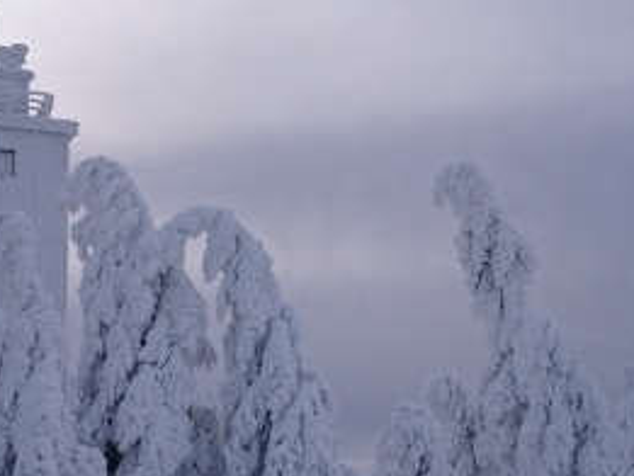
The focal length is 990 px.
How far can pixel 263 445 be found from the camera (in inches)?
746

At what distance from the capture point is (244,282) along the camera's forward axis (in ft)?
63.7

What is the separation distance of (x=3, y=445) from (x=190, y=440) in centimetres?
405

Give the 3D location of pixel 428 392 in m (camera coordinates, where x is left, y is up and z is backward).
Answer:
(-3.12, -4.34, -27.84)

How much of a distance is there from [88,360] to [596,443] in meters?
11.3

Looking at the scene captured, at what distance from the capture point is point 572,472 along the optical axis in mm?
22343

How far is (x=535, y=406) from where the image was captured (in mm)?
22195

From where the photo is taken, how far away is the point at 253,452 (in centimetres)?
1873

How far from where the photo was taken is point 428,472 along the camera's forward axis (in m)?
20.5

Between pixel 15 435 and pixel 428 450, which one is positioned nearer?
pixel 15 435

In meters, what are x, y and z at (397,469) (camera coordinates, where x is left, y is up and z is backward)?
(-1.65, -4.82, -20.51)

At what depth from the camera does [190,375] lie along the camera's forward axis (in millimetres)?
19763

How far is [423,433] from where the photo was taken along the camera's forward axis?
20402 mm

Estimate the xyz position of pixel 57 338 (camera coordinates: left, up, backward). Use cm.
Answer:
(481, -186, -1797)

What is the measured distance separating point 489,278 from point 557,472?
4.61 meters

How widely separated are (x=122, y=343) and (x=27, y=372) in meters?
2.52

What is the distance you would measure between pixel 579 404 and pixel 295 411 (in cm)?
748

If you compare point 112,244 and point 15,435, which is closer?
point 15,435

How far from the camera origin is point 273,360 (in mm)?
19026

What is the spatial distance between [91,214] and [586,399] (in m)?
11.6
